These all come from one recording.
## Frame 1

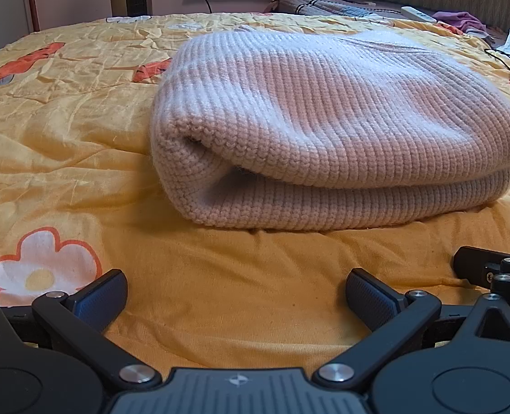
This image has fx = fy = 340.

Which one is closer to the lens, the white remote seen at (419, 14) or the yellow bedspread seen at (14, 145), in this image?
the yellow bedspread
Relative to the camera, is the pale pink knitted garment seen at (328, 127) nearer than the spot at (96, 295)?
no
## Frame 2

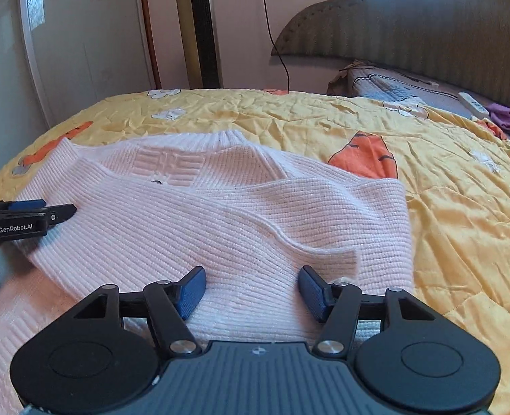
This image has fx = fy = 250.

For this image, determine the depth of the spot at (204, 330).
11.3 centimetres
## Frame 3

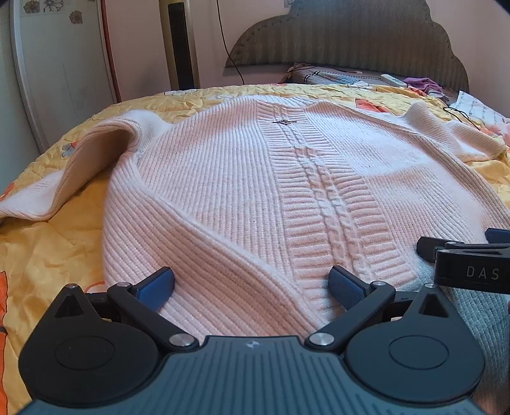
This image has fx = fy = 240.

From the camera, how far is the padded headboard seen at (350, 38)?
110.2 centimetres
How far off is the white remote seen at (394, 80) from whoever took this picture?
91.5 centimetres
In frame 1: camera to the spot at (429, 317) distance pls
8.2 centimetres
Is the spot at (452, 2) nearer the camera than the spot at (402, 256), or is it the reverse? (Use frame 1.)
the spot at (402, 256)
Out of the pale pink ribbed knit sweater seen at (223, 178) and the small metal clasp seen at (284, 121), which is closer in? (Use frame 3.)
the pale pink ribbed knit sweater
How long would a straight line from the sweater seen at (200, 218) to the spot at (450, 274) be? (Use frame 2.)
19.5 centimetres
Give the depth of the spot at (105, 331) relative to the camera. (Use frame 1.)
12.4 centimetres
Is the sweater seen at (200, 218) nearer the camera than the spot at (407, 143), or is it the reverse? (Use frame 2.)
the sweater seen at (200, 218)
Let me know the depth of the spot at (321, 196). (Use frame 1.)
16.0 centimetres
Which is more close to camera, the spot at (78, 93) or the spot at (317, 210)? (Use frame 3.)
the spot at (317, 210)
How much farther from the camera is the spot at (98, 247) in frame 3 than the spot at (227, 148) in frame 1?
4.1 centimetres
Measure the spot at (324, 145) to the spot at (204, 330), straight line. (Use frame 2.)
25.7 centimetres
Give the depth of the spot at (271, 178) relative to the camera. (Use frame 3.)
22.6 centimetres
